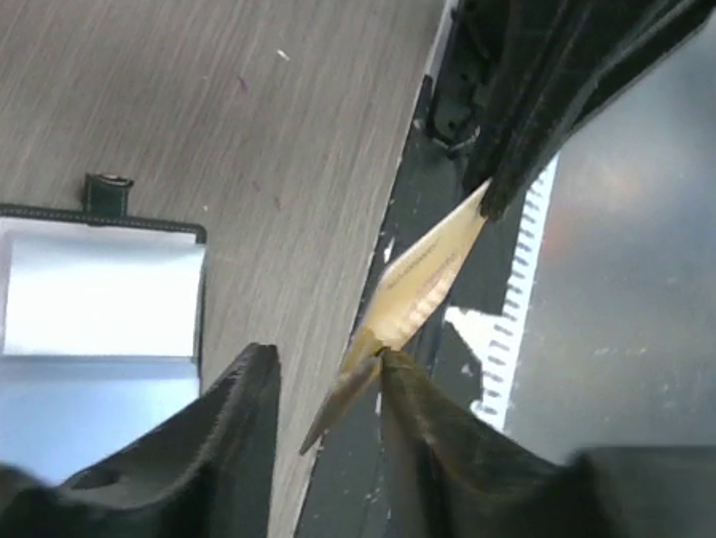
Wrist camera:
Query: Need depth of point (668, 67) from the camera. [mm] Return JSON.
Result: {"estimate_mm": 578}
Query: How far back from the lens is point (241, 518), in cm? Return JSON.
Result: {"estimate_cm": 8.0}
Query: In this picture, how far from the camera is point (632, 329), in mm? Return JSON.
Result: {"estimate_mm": 501}
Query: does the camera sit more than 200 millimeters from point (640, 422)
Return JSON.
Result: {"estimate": true}
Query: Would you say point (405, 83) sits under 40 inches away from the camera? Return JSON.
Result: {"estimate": true}
